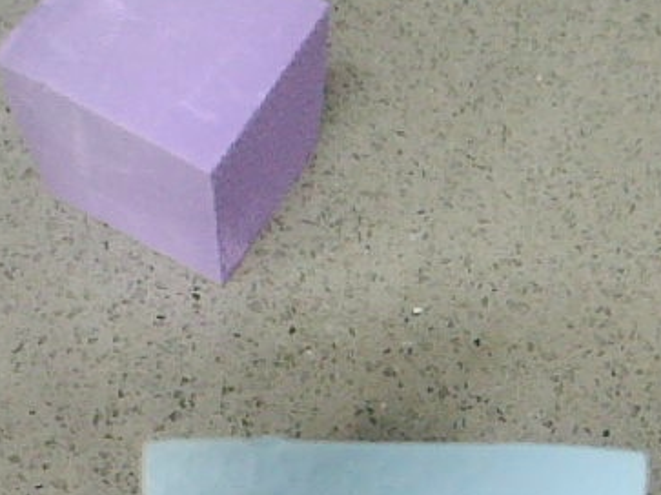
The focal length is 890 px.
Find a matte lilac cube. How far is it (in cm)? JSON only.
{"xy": [168, 95], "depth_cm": 21.2}
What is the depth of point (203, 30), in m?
0.219
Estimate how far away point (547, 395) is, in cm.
26.3
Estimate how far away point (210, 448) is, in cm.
10.5
